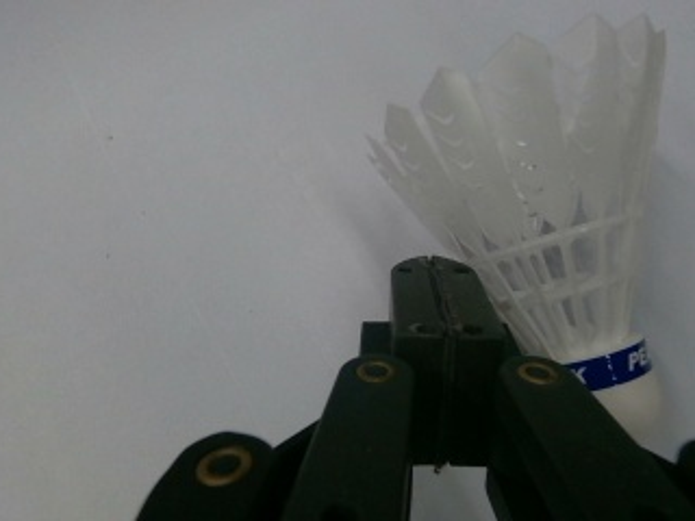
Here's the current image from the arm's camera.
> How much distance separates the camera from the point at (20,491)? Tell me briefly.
Looks like 12.0 cm.
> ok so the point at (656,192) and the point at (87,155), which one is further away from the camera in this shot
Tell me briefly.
the point at (87,155)
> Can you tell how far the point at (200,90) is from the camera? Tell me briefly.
15.8 cm.
